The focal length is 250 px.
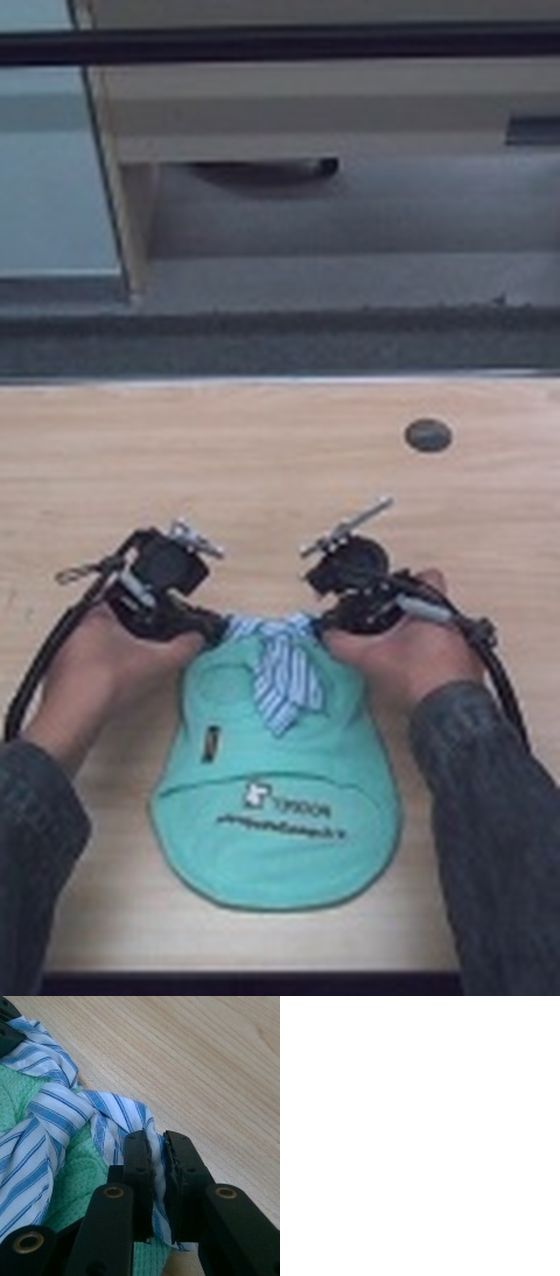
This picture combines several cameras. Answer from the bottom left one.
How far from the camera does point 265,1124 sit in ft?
0.380

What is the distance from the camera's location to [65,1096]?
0.084m

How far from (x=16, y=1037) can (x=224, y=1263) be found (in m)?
0.105

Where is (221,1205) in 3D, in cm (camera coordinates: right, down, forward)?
(2.1, 1.8, 6.5)

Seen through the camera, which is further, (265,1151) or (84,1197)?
(265,1151)

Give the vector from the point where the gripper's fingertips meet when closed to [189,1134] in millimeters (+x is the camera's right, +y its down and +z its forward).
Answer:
(16, -9, 3)

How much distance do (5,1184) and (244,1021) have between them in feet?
0.424

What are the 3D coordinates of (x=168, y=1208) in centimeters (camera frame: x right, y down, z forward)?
(0.9, 2.4, 8.4)

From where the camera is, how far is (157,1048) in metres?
0.126

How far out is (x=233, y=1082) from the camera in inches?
4.75

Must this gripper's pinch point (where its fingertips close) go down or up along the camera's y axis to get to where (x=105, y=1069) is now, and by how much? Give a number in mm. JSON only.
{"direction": "up", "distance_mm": 41}

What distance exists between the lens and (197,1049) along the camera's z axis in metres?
0.125

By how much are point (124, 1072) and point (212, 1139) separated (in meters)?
0.053

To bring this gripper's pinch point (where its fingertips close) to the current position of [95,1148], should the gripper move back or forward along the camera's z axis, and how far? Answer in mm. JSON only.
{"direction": "back", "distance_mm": 23}

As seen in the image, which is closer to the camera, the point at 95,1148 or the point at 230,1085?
the point at 95,1148

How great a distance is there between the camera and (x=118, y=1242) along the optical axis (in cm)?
5.2

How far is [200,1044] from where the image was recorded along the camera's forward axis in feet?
0.413

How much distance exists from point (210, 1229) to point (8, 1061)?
95 millimetres

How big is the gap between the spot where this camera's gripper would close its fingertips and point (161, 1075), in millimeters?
39

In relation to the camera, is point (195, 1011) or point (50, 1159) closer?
point (50, 1159)

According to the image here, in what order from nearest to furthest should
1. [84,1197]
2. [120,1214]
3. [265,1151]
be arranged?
[120,1214] < [84,1197] < [265,1151]

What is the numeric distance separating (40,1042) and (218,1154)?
8.9 cm

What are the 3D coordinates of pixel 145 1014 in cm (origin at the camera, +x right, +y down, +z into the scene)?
(0.3, -6.3, 13.1)

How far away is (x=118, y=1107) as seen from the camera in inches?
3.63

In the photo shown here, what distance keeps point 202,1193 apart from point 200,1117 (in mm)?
52

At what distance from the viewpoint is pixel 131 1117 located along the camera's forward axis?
92 mm

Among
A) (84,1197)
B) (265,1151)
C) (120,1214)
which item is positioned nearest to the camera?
(120,1214)
